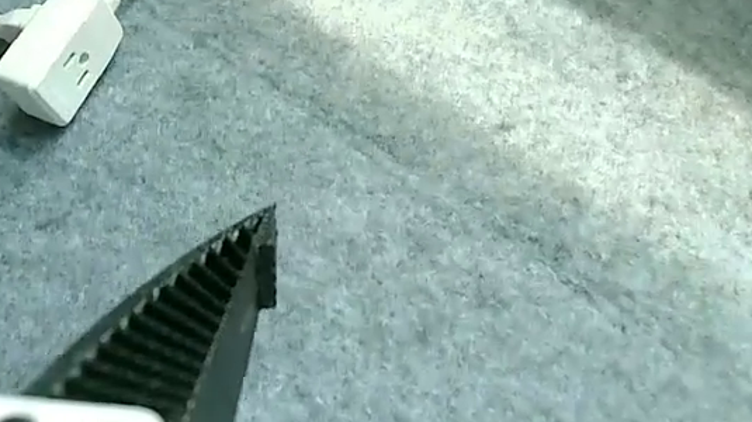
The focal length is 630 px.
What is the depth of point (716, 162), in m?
0.252
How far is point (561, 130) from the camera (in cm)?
25.4
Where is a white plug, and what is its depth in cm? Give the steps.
Position in the image: (52, 65)
Edges: (11, 12), (102, 72)
Size in pixels = sqrt((102 - 11)**2 + (72 - 12)**2) = 109 px
Real size ~ 4.0 cm
Depth = focal length * real size / size in pixels = 630 * 4.0 / 109 = 23.1 cm
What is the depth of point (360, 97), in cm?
25.5
